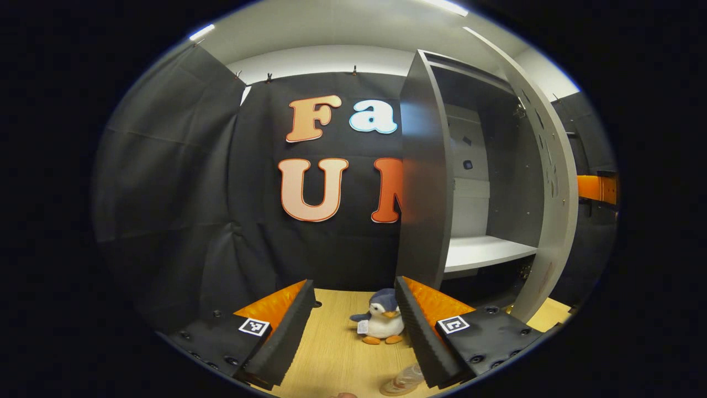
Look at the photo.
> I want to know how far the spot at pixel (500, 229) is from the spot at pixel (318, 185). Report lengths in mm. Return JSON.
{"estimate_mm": 788}
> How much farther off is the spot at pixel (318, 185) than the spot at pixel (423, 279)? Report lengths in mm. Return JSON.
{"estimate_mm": 421}
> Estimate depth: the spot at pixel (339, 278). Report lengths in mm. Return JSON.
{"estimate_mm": 769}
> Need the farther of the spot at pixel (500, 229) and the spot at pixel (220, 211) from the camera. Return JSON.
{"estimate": "spot at pixel (220, 211)"}
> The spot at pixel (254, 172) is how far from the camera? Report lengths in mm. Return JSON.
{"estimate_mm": 801}
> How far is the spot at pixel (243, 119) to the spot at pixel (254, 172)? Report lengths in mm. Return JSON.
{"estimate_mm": 380}
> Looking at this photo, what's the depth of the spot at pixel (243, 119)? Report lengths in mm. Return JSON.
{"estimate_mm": 771}
